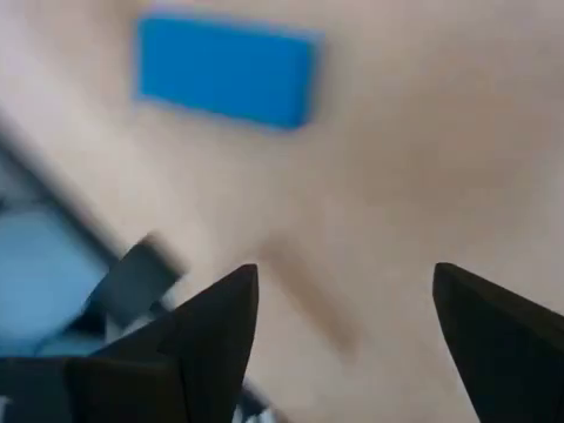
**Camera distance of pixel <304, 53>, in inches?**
5.1

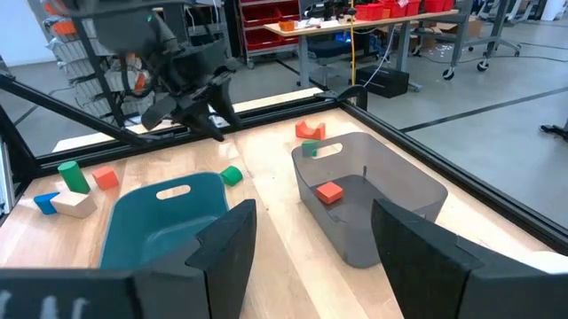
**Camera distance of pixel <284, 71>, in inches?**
137.2

